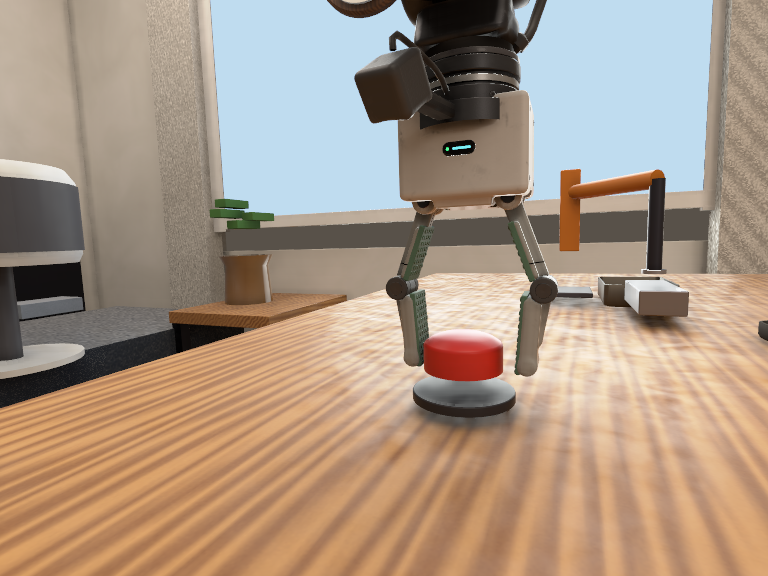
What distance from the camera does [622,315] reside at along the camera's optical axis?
0.597 metres

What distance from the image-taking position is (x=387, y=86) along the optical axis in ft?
0.602

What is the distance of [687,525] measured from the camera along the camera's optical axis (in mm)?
169

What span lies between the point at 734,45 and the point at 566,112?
1.422 ft

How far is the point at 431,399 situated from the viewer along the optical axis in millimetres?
273

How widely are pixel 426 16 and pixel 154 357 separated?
4.795ft

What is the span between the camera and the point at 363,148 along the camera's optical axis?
65.80 inches

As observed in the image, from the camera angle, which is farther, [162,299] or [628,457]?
[162,299]

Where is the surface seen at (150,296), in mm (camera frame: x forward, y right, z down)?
(2299, -1242, 45)

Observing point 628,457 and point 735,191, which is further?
point 735,191

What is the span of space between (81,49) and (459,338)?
2901mm

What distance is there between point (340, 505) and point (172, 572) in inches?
2.61

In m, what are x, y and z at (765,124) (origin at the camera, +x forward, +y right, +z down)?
(1.164, 1.028, -0.440)

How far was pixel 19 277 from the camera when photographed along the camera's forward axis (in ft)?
6.611

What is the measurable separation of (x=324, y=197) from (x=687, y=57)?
126.9cm

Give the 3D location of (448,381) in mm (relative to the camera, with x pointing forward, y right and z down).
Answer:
(306, 46, 66)

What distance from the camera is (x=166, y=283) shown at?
2243mm

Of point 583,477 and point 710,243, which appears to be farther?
point 710,243

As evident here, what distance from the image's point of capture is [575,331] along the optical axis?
1.667ft

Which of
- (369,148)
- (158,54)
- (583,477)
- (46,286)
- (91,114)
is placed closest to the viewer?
(583,477)

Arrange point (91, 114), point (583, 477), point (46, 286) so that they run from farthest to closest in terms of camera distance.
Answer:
point (91, 114) > point (46, 286) > point (583, 477)

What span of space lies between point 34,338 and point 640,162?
1.997 m

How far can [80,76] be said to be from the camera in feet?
7.576
